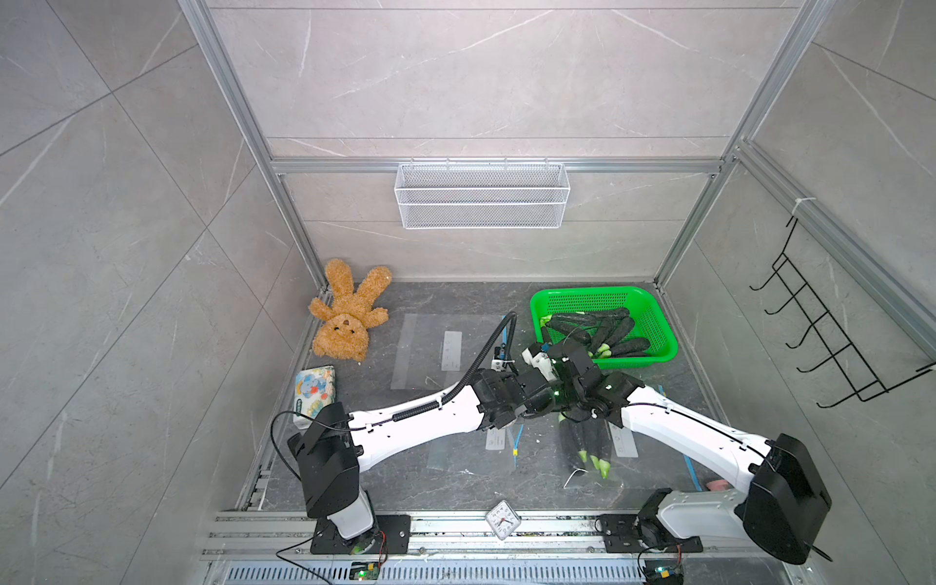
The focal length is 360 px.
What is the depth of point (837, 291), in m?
0.677
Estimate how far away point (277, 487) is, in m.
0.819
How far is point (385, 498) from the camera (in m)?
0.800
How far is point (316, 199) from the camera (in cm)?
102.0
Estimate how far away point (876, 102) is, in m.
0.616
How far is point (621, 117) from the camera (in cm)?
86.1
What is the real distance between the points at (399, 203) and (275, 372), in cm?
57.6
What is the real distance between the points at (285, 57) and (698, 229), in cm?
116.7
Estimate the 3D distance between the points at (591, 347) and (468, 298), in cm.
42.2
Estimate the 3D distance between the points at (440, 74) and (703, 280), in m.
0.921
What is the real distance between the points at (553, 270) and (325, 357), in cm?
78.5
